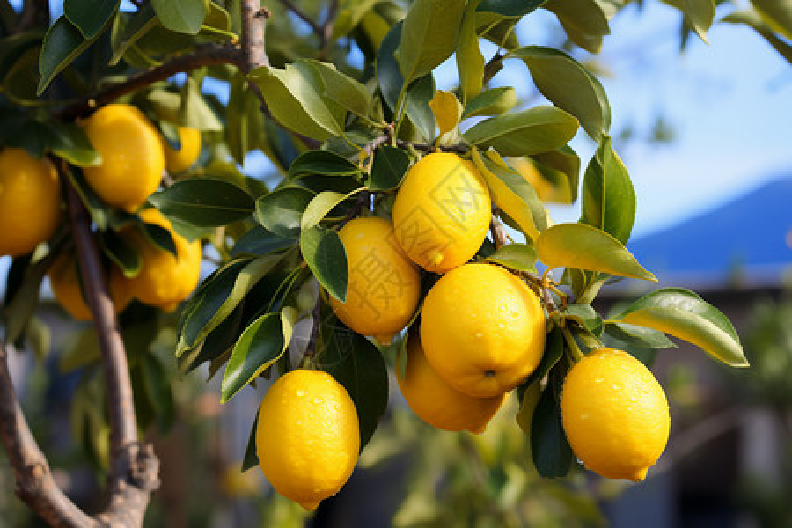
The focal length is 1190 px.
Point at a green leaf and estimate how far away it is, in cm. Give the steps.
Position in the image: (687, 322)
Edge pixels: (636, 301), (747, 359)
Size in pixels = √((747 - 636)² + (359 - 301)²) = 125 px
Actual size ≈ 7.6 cm
Distance from the camera = focal length × actual size / size in pixels = 1190 × 7.6 / 125 = 72.4 cm
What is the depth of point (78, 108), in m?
0.945
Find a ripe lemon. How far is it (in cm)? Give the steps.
Position in the image: (307, 437)
Edge pixels: (307, 370), (308, 509)
Size in pixels = √((308 - 307)² + (509 - 370)²) = 139 px
Actual size ≈ 8.3 cm
Distance from the camera = focal length × actual size / size in pixels = 1190 × 8.3 / 139 = 71.1 cm
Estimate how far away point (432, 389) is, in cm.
74.3
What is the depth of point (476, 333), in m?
0.690
